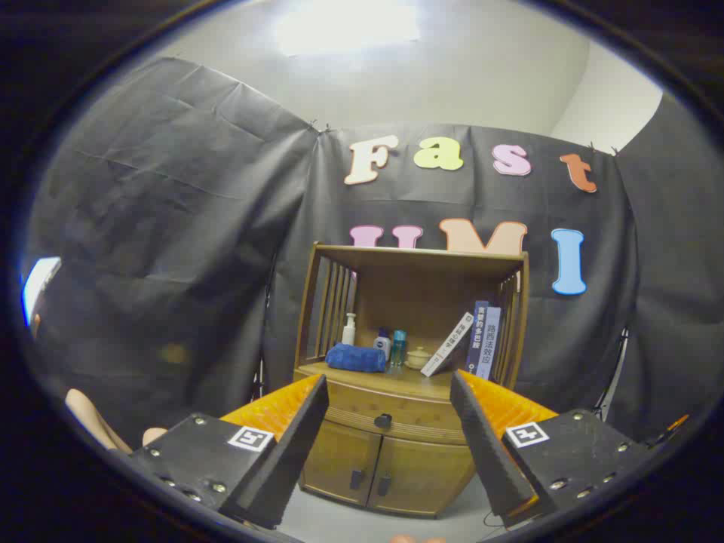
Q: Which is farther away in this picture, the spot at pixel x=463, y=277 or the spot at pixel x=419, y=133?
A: the spot at pixel x=419, y=133
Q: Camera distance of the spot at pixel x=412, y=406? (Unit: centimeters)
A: roughly 46.8 cm
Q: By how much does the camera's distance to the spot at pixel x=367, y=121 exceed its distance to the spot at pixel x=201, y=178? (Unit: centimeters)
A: roughly 67.6 cm
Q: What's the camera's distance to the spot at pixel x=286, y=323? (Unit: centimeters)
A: roughly 96.6 cm
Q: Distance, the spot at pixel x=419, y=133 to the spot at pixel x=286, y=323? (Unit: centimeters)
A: roughly 127.0 cm
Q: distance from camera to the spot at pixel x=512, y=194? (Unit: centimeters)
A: roughly 85.7 cm
